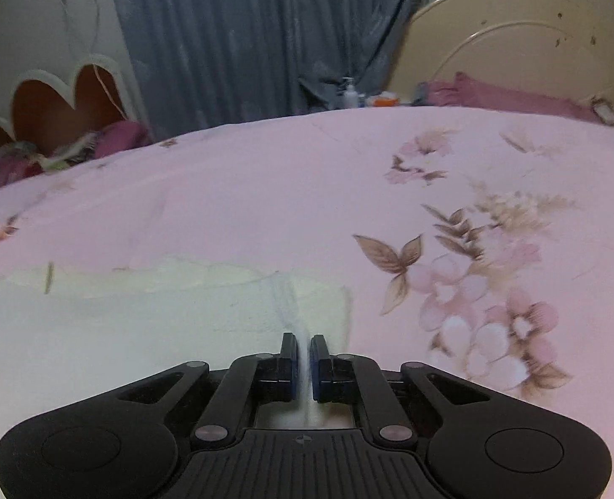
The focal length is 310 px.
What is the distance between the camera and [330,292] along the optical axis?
18.0 centimetres

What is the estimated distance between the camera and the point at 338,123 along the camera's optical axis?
1.067 feet

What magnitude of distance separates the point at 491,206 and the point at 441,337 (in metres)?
0.125

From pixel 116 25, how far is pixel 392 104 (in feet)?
4.419

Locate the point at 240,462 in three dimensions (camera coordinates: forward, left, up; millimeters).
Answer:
(47, 12, -39)

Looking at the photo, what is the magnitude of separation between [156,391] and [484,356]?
15.4 cm

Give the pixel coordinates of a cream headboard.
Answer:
[514, 39]

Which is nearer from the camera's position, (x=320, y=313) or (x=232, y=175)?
(x=320, y=313)

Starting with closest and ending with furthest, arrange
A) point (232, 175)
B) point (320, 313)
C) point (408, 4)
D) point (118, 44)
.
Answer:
1. point (320, 313)
2. point (232, 175)
3. point (408, 4)
4. point (118, 44)

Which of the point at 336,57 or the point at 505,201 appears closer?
the point at 505,201

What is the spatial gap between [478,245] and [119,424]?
0.217 meters

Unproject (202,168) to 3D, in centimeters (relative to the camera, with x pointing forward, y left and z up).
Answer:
(30.0, 10.5, 8.3)

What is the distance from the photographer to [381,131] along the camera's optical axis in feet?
1.009

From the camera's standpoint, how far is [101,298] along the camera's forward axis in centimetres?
20.0

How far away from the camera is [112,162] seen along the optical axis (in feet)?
1.185

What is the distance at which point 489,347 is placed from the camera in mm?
145

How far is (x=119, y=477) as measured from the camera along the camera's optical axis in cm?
3.7

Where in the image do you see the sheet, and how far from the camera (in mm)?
[472,178], 242 mm

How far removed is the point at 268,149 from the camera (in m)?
0.306
